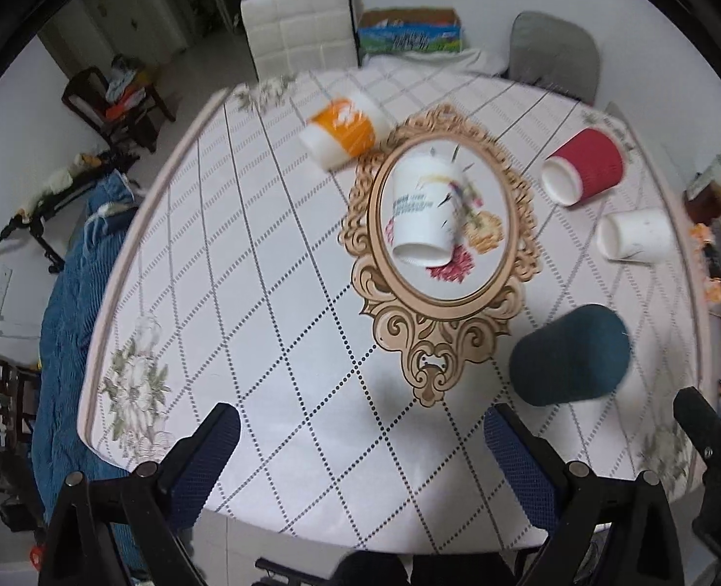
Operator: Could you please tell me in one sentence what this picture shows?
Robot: It shows a table with a patterned white covering and several cups lying or standing on it, seen from above with black gripper fingers in view.
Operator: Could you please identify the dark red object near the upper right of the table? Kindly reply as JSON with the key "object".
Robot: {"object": "cup"}
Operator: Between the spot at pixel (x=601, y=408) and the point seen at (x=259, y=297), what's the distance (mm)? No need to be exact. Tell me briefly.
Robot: Roughly 389 mm.
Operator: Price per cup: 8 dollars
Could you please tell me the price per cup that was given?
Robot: 8 dollars
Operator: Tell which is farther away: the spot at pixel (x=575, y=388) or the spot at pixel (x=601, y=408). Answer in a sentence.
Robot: The farther one is the spot at pixel (x=601, y=408).
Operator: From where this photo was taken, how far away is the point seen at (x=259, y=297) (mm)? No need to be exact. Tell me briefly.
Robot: 306 mm.
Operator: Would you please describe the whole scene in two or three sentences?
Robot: A table covered with a white, diamond-patterned cloth decorated with flowers and an ornate frame design fills most of the view, with several cups on its far and right sides. Black gripper fingers with dark pads reach in from the bottom. Around the table are chairs, a colorful box and some blue fabric on the left.
